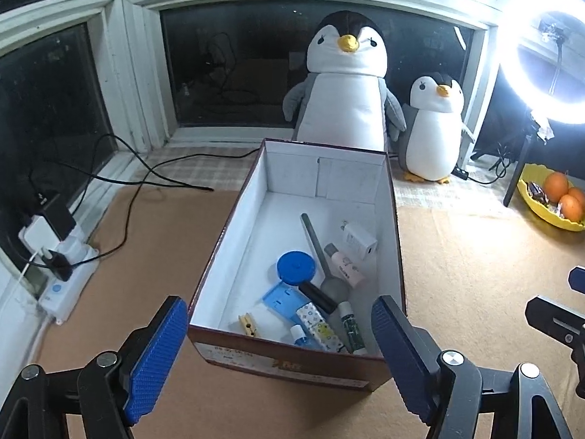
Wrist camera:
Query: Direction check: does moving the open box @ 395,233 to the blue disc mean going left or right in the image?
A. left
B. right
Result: A
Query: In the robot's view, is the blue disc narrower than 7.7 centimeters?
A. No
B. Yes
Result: B
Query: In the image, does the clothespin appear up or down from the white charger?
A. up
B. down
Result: B
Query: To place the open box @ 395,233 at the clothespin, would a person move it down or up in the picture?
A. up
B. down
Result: B
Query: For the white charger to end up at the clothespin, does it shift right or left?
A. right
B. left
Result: B
